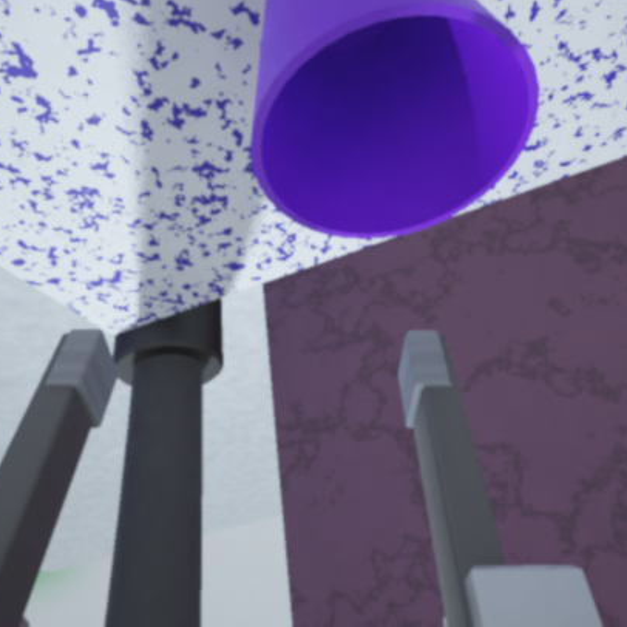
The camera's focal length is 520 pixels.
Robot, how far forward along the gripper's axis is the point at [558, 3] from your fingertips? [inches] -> 6.6 inches
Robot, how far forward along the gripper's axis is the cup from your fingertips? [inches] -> 4.9 inches
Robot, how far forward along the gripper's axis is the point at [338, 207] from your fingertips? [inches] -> 2.6 inches
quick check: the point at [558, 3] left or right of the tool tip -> right
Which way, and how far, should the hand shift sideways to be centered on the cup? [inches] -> right 1.8 inches
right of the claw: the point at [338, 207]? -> yep
